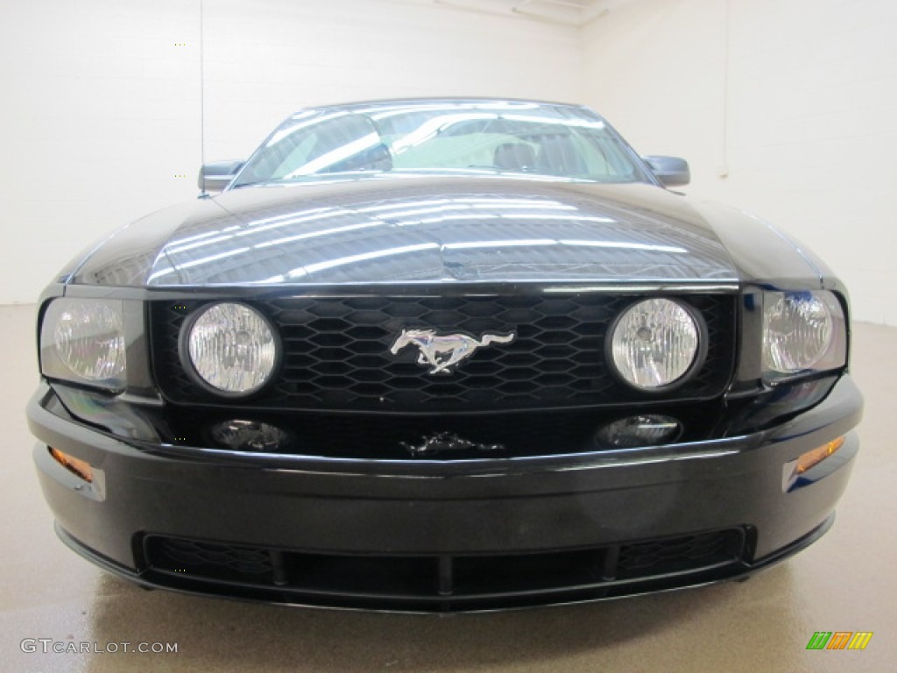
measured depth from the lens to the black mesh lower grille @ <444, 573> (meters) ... 2.0
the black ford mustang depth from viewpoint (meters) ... 2.0
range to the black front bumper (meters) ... 1.9
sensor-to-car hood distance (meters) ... 2.2
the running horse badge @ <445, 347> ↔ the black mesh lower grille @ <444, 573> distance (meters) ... 0.5
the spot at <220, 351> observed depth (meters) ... 2.1
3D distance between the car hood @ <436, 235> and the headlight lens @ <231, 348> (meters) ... 0.5
